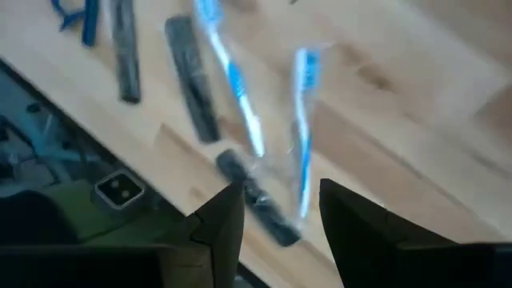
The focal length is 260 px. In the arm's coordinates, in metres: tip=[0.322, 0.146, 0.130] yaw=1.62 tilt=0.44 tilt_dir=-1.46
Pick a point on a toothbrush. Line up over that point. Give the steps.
Toothbrush: pixel (210, 14)
Going straight down, the gripper lands at: (340, 113)
Error right in the picture ≈ -0.115 m
Error up in the picture ≈ 0.079 m
Picture right, in the arm's axes = (cos(yaw), sin(yaw)) = (cos(1.62), sin(1.62)) = (-0.049, 0.999)
Picture up, in the arm's axes = (-sin(yaw), cos(yaw)) = (-0.999, -0.049)
Move = error right × picture right + error up × picture up = -0.115 × (-0.049, 0.999) + 0.079 × (-0.999, -0.049) = (-0.073, -0.119) m
New position = tip + move = (0.322, 0.146) + (-0.073, -0.119) = (0.249, 0.027) m
Length of the move = √((-0.073)² + (-0.119)²) = 0.140 m
Lined up before moving (within 0.02 m)? 0.140 ≥ 0.02, so no
